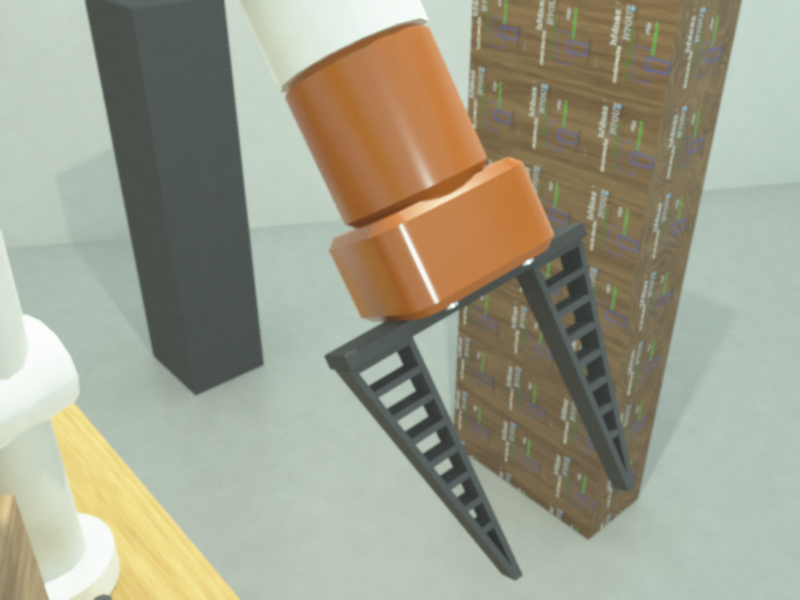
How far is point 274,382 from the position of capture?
229.1cm

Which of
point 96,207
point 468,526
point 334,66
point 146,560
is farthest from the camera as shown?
point 96,207

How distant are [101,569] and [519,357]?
1.232 meters

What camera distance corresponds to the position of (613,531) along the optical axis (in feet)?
5.916

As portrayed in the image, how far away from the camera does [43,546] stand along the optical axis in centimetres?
58.8

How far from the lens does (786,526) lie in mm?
1816

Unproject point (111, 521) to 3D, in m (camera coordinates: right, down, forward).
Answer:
(-0.257, 0.197, 0.705)

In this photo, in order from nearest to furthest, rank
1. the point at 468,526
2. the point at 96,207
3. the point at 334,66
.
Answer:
1. the point at 334,66
2. the point at 468,526
3. the point at 96,207

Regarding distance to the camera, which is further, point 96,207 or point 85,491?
point 96,207

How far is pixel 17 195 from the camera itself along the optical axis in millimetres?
2940

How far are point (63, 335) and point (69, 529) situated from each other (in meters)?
2.070

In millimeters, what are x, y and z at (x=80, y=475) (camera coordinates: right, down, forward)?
(-305, 167, 755)

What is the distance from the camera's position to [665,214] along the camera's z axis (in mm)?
1422

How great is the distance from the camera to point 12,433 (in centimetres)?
52.6

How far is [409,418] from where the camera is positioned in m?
2.150

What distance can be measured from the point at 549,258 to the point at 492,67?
1298 millimetres

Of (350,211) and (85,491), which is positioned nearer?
(350,211)

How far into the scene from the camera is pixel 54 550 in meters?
0.596

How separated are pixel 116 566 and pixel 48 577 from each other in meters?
0.055

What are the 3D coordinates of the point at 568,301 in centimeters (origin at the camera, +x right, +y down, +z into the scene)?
(6.6, 0.1, 30.9)

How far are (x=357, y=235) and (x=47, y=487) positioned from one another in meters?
0.419

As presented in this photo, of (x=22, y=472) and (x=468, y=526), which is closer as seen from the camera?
(x=468, y=526)

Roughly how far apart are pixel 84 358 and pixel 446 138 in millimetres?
2359
